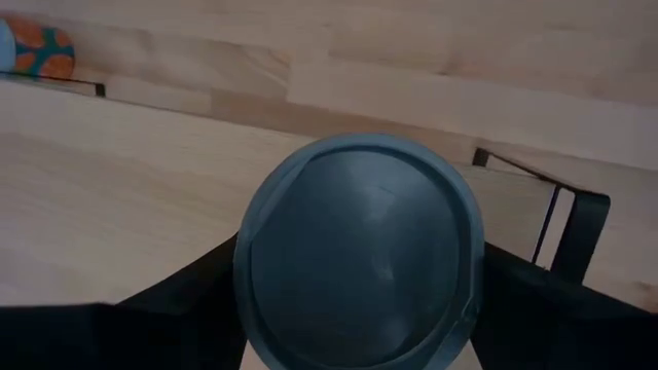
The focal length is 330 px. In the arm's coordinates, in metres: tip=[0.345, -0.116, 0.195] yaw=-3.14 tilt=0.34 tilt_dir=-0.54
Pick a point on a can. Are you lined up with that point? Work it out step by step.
Can: pixel (359, 252)
Where the gripper would land: (362, 245)
Error right in the image ≈ 0.003 m
Error up in the image ≈ 0.005 m, after correcting for the viewing angle (in raw pixels, the point is below the landing spot)
Image right, in the arm's axes = (cos(yaw), sin(yaw)) = (cos(-3.14), sin(-3.14)) = (-1.000, -0.002)
Image up, in the arm's axes = (-sin(yaw), cos(yaw)) = (0.002, -1.000)
Move = error right · image right + error up · image up = 0.003 · (-1.000, -0.002) + 0.005 · (0.002, -1.000) = (-0.003, -0.005) m
New position = tip + move = (0.345, -0.116) + (-0.003, -0.005) = (0.342, -0.121) m
Length of the move = √((-0.003)² + (-0.005)²) = 0.006 m
Lined up (within 0.02 m)? 0.006 < 0.02, so yes
